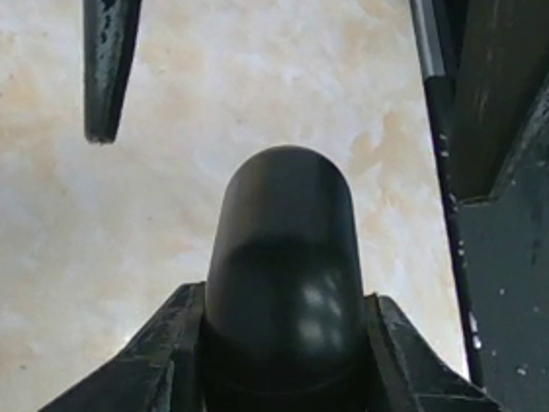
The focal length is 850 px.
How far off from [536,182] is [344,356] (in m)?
0.36

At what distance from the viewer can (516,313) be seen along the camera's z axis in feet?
1.33

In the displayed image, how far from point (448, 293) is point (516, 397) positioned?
0.185 ft

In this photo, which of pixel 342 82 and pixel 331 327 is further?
pixel 342 82

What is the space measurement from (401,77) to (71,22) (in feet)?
0.57

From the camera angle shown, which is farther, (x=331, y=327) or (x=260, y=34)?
(x=260, y=34)

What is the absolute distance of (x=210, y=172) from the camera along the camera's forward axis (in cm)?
38.0

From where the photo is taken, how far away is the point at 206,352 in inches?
4.60

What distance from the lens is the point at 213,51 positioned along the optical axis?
412 millimetres

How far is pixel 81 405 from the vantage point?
0.09m

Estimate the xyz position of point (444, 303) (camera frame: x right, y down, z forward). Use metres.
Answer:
(0.080, 0.046, 0.397)

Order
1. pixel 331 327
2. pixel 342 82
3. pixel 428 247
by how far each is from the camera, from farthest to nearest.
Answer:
pixel 342 82, pixel 428 247, pixel 331 327

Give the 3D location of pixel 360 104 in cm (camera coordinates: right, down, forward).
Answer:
(4.4, -5.2, 43.3)

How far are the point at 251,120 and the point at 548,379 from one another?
7.34 inches

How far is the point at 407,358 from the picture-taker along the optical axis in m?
0.11

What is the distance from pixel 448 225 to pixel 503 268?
3.4 centimetres

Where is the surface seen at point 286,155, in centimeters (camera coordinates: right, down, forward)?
(0.2, -0.9, 15.0)

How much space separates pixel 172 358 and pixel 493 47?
0.262 feet

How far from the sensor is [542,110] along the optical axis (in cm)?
13.8

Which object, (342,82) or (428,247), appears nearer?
(428,247)

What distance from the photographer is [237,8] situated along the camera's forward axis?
1.411ft

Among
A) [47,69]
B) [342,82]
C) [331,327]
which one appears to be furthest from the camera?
[342,82]

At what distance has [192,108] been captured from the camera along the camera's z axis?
39.2cm
